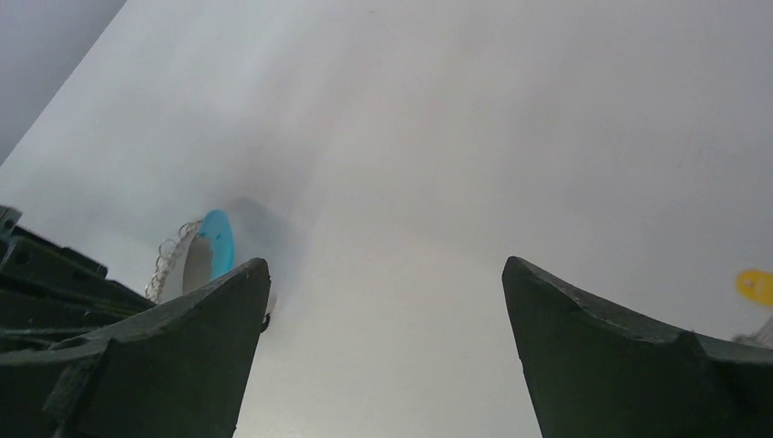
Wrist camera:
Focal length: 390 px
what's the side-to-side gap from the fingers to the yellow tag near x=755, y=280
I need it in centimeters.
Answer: 26.1 centimeters right to line up with the yellow tag near x=755, y=280.
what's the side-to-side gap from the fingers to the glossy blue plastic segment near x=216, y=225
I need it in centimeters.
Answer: 15.4 centimeters left to line up with the glossy blue plastic segment near x=216, y=225.
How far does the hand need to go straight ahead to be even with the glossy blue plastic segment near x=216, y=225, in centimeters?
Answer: It's 13.7 centimeters.
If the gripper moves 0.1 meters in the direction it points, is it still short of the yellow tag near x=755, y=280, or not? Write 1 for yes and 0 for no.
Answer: 0
